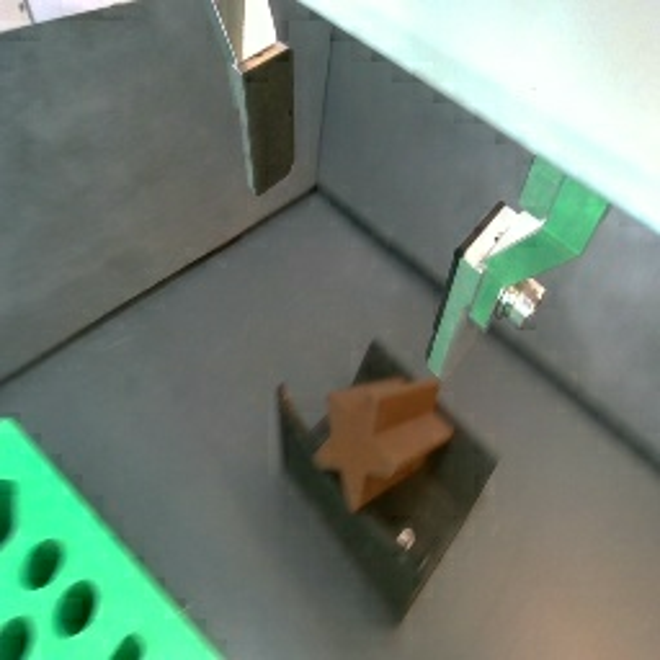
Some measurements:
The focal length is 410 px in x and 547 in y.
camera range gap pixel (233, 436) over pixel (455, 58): 0.257 meters
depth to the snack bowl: not in frame
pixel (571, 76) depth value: 0.064 meters
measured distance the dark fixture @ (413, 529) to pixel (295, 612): 0.092 meters
